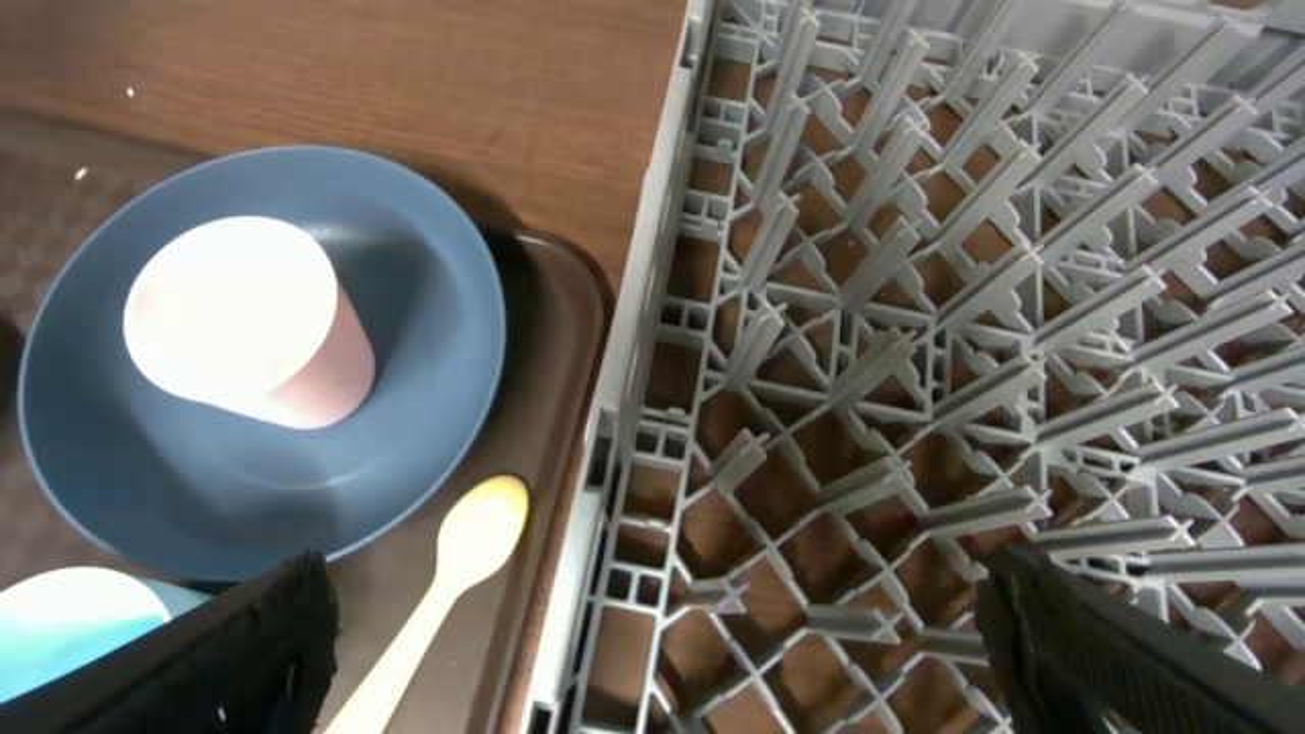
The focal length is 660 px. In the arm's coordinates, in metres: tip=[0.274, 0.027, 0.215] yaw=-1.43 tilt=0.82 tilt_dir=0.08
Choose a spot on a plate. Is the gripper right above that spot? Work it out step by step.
Plate: pixel (206, 490)
Going straight down, the gripper lands at: (620, 625)
Gap right in the picture ≈ -0.191 m
Gap up in the picture ≈ 0.056 m
Picture right, in the arm's axes = (cos(yaw), sin(yaw)) = (cos(-1.43), sin(-1.43)) = (0.140, -0.990)
Picture up, in the arm's axes = (-sin(yaw), cos(yaw)) = (0.990, 0.140)
Move = gap right × picture right + gap up × picture up = -0.191 × (0.140, -0.990) + 0.056 × (0.990, 0.140) = (0.029, 0.197) m
Goal = tip + move = (0.274, 0.027) + (0.029, 0.197) = (0.303, 0.224) m
Length of the move = √(0.029² + 0.197²) = 0.199 m
Lined up (within 0.02 m)? 0.199 ≥ 0.02, so no
